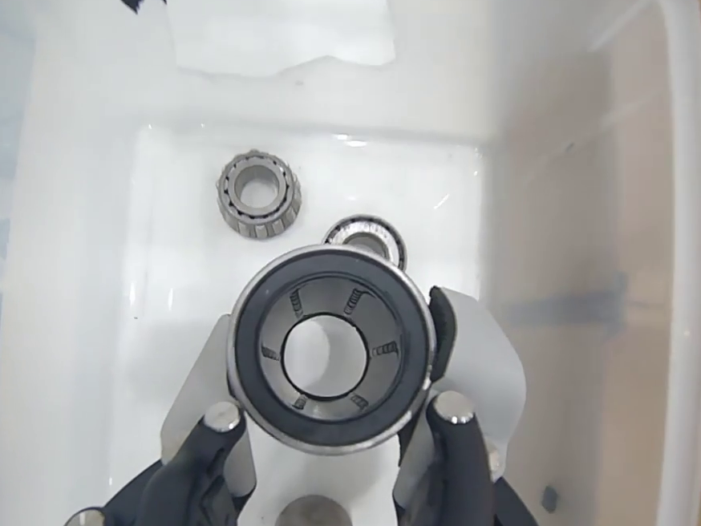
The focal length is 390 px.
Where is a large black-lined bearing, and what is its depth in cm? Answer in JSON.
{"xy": [332, 333], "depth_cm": 18.0}
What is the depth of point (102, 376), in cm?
17.5
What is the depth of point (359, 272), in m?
0.099
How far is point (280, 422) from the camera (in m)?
0.091
